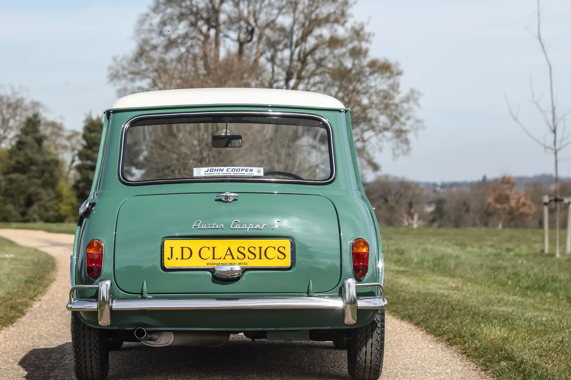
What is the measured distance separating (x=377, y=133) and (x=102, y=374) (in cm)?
3401

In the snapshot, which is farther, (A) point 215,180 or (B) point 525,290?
(B) point 525,290

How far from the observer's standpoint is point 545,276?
12414 mm

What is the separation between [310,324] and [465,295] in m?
5.98

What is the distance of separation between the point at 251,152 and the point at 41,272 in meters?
9.08

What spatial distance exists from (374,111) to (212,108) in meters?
33.1

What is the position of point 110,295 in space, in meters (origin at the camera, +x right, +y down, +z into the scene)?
(-1.07, 0.64, 4.85)

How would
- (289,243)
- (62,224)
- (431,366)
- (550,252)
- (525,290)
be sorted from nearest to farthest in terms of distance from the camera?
1. (289,243)
2. (431,366)
3. (525,290)
4. (550,252)
5. (62,224)

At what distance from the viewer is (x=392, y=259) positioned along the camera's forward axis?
57.5 feet

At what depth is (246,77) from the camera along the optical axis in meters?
31.4

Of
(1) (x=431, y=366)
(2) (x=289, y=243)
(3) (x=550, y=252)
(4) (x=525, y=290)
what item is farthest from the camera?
(3) (x=550, y=252)

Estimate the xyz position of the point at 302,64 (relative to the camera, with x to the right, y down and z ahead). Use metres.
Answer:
(0.79, -5.96, 38.66)

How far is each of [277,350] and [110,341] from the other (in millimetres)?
1400

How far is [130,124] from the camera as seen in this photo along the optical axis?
18.2 feet

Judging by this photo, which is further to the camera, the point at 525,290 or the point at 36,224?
the point at 36,224

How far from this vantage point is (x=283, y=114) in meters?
5.64

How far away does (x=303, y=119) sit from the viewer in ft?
18.7

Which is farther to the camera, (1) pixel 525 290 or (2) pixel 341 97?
(2) pixel 341 97

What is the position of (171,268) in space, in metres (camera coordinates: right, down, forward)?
(-0.69, 0.48, 4.89)

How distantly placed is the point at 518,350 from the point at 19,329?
4671 mm

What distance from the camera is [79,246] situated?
500cm

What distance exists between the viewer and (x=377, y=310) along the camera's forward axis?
5098 millimetres

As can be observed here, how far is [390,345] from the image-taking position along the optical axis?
6991mm
